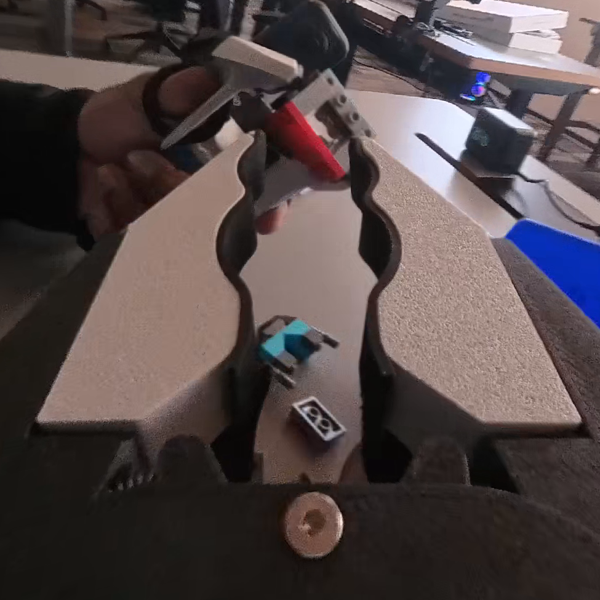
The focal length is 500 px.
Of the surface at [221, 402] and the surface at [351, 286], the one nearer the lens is the surface at [221, 402].
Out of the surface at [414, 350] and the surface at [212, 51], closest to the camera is the surface at [414, 350].
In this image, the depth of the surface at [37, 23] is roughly 210.4 cm.
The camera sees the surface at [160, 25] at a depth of 285.5 cm.
